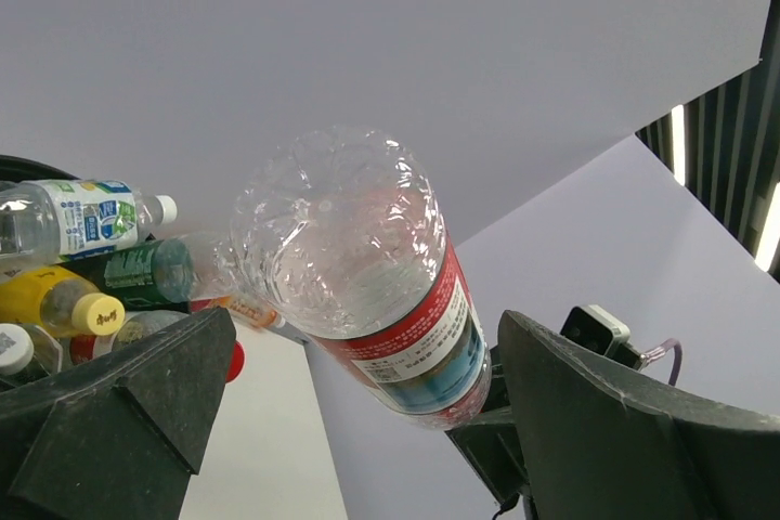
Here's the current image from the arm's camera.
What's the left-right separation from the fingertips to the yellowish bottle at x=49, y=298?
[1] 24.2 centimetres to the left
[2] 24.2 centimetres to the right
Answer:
1
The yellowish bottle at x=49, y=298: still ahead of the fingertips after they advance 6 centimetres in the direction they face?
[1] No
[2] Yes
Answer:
2
